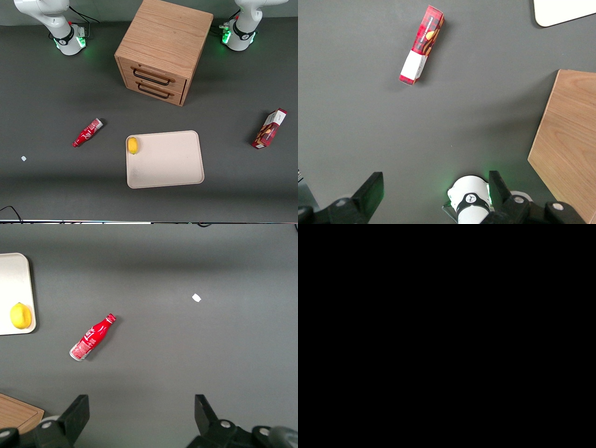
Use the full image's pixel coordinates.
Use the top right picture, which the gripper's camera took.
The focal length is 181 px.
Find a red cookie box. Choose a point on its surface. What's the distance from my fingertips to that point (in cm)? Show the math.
Where the fingertips would meet: at (434, 172), depth ≈ 16.3 cm
Red cookie box: at (421, 45), depth ≈ 47.7 cm
Forward = object depth - fingertip depth = 47.7 - 16.3 = 31.4 cm
Right of the fingertips ≈ -5.9 cm
Down from the fingertips ≈ -23.5 cm
Distance = √(forward² + right² + down²) = √(31.4² + (-5.9)² + (-23.5)²) = 39.7 cm
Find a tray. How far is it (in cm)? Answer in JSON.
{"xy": [559, 11], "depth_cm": 53.7}
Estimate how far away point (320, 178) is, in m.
0.740
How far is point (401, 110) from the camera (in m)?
0.643
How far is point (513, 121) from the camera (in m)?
0.652
